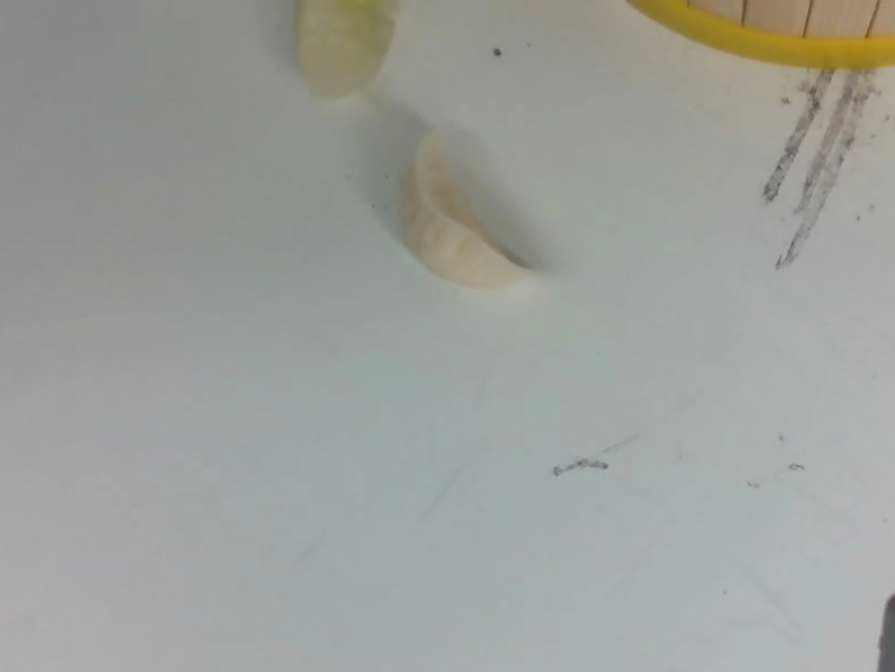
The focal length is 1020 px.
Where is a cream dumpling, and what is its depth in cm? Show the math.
Position in the image: (446, 226)
Edge pixels: (409, 171), (490, 288)
Span in the image = √((490 - 409)² + (288 - 171)²) = 142 px
Physical span ≈ 4.3 cm
Distance = focal length · physical span / span in the image = 1020 · 4.3 / 142 = 30.9 cm
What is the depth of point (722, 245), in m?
0.313
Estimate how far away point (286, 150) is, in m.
0.333
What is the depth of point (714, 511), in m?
0.297
